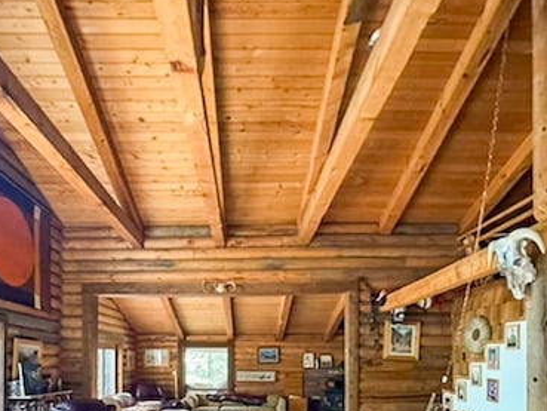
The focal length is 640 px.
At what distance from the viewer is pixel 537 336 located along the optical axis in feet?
13.5

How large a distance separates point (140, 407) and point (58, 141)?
8736mm

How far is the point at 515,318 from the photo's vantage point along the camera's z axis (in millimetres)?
5820

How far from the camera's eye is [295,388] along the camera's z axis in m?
13.8

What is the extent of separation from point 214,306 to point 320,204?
616 centimetres

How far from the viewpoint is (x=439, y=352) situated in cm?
874

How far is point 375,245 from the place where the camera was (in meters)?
8.69

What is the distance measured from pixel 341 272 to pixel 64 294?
3.79 meters

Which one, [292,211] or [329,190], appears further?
[292,211]

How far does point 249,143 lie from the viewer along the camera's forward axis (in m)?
6.69

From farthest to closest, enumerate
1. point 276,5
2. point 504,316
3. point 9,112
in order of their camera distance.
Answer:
point 504,316, point 276,5, point 9,112

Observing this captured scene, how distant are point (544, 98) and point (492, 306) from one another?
2880mm

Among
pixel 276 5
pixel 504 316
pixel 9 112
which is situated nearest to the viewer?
pixel 9 112

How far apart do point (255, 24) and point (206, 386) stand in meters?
10.5

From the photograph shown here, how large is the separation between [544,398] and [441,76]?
2974 millimetres

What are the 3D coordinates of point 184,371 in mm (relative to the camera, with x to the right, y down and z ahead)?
(-1978, 3689, 14046)

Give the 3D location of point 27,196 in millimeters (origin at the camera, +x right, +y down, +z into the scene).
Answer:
(-2799, -99, 7232)

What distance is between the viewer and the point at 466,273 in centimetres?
533

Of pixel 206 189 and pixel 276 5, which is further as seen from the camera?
pixel 206 189

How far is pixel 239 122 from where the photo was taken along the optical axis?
6.30m

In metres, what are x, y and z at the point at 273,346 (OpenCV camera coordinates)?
(0.00, 3.06, 13.84)

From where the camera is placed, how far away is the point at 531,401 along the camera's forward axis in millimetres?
4121
